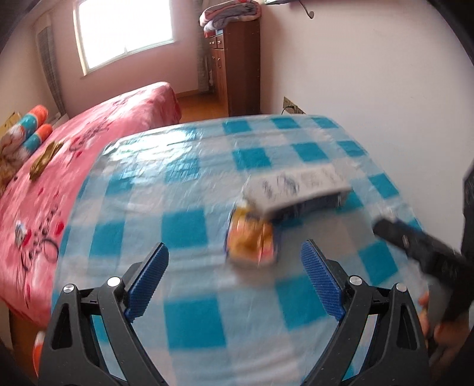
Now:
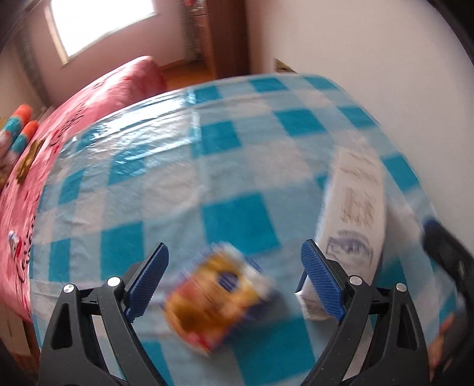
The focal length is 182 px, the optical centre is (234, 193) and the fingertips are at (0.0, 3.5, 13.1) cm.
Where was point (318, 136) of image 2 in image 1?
[321, 161]
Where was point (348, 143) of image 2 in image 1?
[344, 166]
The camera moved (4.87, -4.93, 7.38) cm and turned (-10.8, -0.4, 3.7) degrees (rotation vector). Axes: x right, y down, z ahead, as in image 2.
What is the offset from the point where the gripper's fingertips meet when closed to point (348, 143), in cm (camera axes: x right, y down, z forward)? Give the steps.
Same point in image 1: (344, 166)
Lens distortion: too large to triangulate
Depth by eye ~ 19.5 cm
Right of the camera ~ 14.8 cm
Down from the camera ~ -6.5 cm
From the fingertips = (right, down, depth) - fingertips = (14.8, -6.5, 19.5) - (0.0, 3.5, 13.1) = (14.8, -10.0, 6.4) cm
Between the fingers? no
